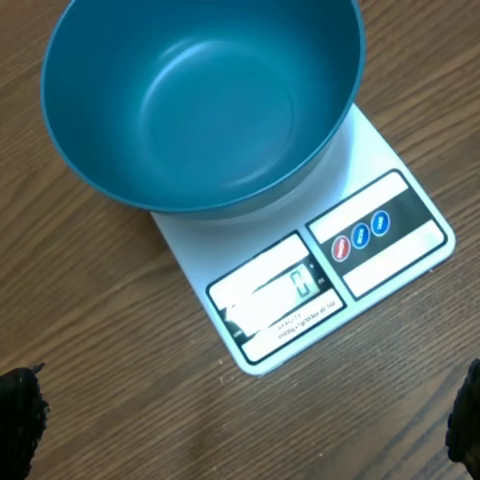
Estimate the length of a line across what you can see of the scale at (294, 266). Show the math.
Actual size ≈ 15.2 cm
Edge pixels: (200, 299), (411, 174)
Apparent size = sqrt((411 - 200)^2 + (299 - 174)^2) = 245 px
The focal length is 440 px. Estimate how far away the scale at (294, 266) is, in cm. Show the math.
Depth = focal length * actual size / apparent size = 440 * 15.2 / 245 = 27.3 cm
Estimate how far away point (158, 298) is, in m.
0.292
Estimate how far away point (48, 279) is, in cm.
30.8
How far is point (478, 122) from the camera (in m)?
0.291
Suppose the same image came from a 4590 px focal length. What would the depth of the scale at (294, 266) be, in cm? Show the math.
Depth = focal length * actual size / apparent size = 4590 * 15.2 / 245 = 284.8 cm
